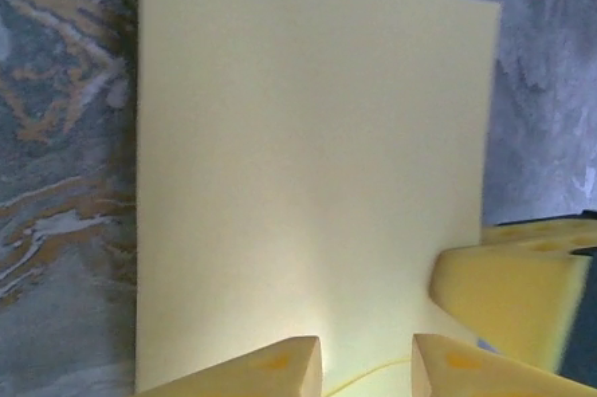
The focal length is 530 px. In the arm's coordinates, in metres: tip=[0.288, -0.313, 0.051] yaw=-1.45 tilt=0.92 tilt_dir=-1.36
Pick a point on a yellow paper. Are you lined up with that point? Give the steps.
Yellow paper: at (315, 101)
Going straight down, the gripper lands at: (253, 303)
Offset right in the picture ≈ 0.021 m
Offset up in the picture ≈ 0.039 m
Picture right, in the arm's axes = (cos(yaw), sin(yaw)) = (cos(-1.45), sin(-1.45)) = (0.121, -0.993)
Picture up, in the arm's axes = (-sin(yaw), cos(yaw)) = (0.993, 0.121)
Move = offset right · picture right + offset up · picture up = 0.021 · (0.121, -0.993) + 0.039 · (0.993, 0.121) = (0.041, -0.016) m
Goal = tip + move = (0.288, -0.313) + (0.041, -0.016) = (0.329, -0.329) m
Distance to move = √(0.041² + (-0.016)²) = 0.044 m
Lined up (within 0.02 m)? 0.044 ≥ 0.02, so no
